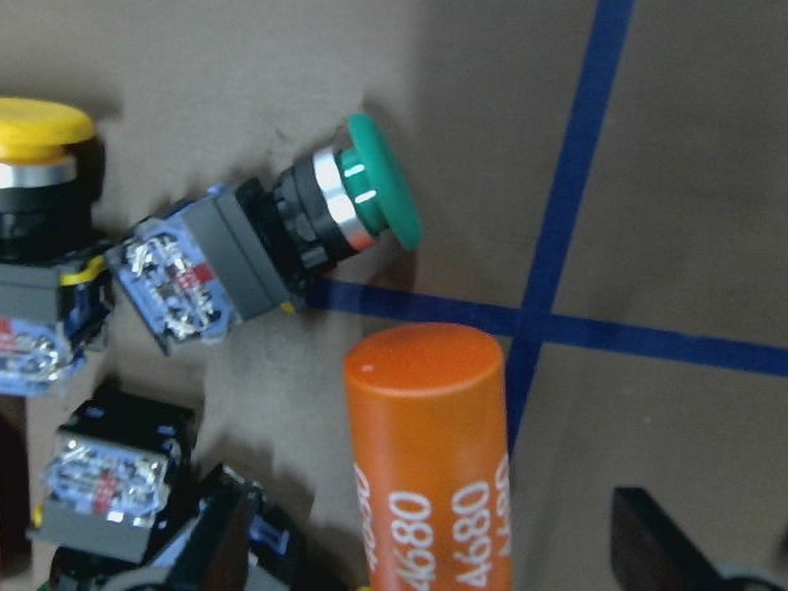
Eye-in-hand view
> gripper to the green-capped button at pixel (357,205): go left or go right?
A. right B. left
B
